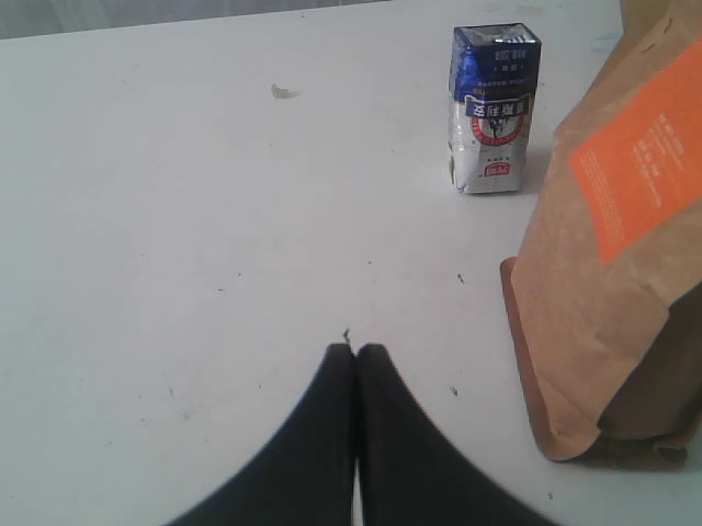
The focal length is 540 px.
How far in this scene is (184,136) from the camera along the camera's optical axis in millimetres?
454

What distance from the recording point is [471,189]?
368mm

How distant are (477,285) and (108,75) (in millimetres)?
453

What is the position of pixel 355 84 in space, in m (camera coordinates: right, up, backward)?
(0.006, 0.146, -0.511)

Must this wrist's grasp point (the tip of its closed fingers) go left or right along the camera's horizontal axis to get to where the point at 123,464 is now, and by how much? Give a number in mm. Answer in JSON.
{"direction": "left", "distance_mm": 100}

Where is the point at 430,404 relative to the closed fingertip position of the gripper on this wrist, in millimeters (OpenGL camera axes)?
(36, -45, -132)

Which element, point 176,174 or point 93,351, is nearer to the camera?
point 93,351

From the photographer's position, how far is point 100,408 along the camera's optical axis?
0.850ft

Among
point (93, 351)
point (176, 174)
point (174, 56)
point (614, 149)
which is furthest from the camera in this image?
point (174, 56)

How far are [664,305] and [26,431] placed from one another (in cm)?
26.8

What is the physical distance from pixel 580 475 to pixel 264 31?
562mm

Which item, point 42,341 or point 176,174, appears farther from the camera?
point 176,174

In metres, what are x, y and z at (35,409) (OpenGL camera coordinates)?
(-0.150, -0.081, -0.260)

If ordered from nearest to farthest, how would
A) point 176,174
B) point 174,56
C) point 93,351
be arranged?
point 93,351 < point 176,174 < point 174,56

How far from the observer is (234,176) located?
0.403 metres

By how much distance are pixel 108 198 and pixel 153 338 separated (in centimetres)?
14.6

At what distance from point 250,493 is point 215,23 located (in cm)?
67.6

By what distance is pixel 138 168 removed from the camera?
0.420 m

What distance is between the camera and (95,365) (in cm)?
27.8

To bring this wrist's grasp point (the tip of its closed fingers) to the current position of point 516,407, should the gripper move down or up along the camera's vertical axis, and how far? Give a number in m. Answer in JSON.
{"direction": "down", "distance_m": 0.046}

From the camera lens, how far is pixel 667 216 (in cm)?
16.9

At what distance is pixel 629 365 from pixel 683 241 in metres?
0.050

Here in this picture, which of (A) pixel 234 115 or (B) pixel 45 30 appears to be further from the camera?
(B) pixel 45 30

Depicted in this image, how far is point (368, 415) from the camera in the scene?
0.088 m

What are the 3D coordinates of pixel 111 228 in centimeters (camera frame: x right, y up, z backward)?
(-16.0, 0.7, -36.4)

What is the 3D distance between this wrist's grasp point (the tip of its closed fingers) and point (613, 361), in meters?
0.117

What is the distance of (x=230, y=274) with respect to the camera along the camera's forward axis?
1.064ft
